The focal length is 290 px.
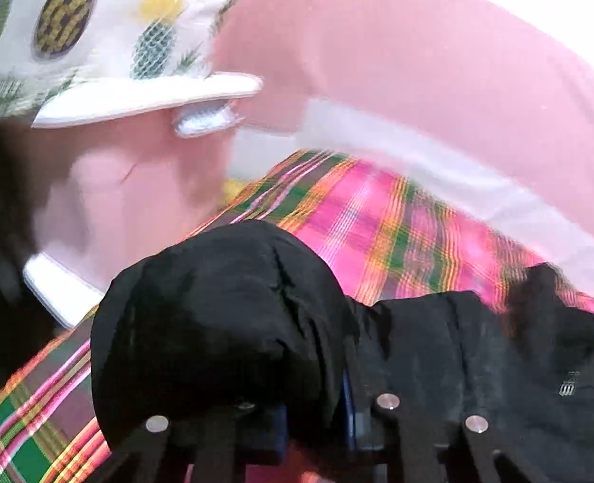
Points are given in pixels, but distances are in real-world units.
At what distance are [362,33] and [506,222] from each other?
2.088 feet

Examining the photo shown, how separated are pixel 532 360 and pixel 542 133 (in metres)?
0.59

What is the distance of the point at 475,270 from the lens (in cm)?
46.5

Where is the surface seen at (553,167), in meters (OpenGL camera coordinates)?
(0.660, 0.217, -0.523)

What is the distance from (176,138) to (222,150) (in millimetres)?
160

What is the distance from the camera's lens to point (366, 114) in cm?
70.3

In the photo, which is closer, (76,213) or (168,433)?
(168,433)

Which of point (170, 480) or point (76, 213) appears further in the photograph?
point (76, 213)

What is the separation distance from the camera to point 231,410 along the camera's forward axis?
0.234 feet

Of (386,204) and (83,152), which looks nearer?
(83,152)

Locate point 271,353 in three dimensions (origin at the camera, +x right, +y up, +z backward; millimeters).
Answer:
(-7, -31, -77)

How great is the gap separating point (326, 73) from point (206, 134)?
1.435 feet

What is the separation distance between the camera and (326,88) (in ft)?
2.34

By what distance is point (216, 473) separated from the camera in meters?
0.05

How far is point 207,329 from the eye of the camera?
3.11 inches

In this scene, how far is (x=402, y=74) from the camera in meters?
0.62

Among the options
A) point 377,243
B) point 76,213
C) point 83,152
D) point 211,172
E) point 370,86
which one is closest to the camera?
point 83,152

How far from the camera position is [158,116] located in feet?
1.01

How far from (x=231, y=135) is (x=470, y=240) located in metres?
0.53

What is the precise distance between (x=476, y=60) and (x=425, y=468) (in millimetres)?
797

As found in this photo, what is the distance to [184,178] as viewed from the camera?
1.457ft

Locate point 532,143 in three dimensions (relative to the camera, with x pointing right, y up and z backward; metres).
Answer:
(0.587, 0.269, -0.533)

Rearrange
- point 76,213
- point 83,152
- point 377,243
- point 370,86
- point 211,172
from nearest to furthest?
1. point 83,152
2. point 76,213
3. point 377,243
4. point 211,172
5. point 370,86
